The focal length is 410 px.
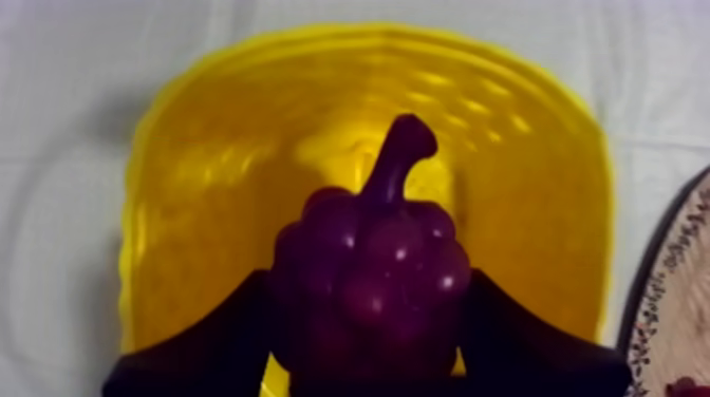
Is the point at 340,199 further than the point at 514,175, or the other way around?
the point at 514,175

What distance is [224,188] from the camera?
21.7cm

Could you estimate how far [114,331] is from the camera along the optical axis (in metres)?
0.247

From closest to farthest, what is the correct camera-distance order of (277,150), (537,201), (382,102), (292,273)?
(292,273) → (537,201) → (382,102) → (277,150)

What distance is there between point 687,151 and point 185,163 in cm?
35.6

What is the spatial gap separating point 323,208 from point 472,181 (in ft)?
0.494

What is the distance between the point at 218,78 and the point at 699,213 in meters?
0.345

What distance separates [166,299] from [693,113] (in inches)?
15.64

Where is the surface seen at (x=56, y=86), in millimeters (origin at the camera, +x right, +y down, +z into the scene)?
(-239, -93, 253)

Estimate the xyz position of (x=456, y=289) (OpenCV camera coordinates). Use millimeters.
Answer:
(29, 25, 111)

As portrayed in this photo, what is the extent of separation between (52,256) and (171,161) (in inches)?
7.39

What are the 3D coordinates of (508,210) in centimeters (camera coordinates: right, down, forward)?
(8.3, 0.5, 20.9)

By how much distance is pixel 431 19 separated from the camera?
9.96 inches

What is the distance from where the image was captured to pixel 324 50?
6.06 inches

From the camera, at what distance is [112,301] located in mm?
248

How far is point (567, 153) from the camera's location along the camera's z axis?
158mm

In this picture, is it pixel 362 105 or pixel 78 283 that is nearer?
pixel 362 105

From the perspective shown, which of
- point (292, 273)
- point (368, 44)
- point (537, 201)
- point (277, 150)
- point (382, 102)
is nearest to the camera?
point (292, 273)

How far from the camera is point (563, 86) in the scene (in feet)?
0.464

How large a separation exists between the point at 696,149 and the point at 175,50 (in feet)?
1.361

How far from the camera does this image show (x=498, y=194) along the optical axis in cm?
21.7

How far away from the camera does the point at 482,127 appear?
8.00 inches
